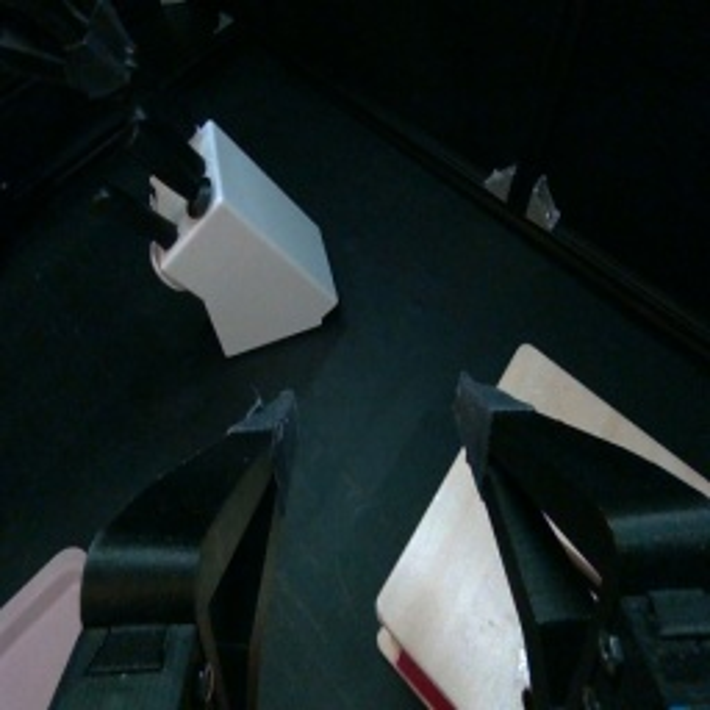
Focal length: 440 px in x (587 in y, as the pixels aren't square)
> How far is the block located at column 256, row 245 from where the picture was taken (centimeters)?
28.6 cm
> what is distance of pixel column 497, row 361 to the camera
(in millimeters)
344 mm
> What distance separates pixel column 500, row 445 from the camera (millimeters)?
113 mm
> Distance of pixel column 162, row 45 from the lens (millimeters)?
536 mm
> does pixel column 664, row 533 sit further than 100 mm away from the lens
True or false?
false
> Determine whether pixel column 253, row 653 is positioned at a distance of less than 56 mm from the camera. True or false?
false
